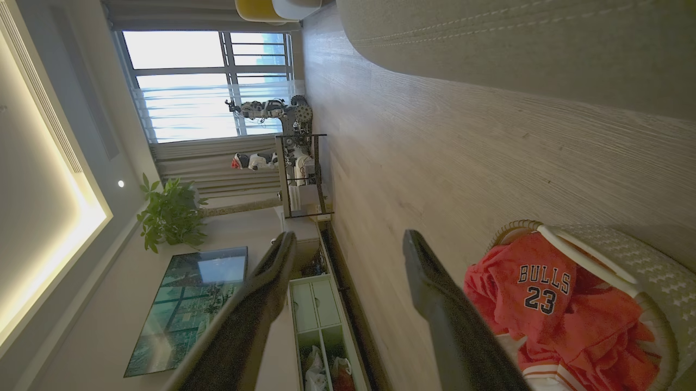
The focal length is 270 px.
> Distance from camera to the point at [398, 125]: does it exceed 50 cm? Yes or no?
Yes
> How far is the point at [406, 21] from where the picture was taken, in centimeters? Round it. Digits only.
29
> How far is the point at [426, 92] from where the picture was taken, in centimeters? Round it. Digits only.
80
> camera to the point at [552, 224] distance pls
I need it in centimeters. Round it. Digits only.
47
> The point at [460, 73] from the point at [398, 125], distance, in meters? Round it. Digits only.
0.76
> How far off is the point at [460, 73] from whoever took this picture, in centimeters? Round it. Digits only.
27
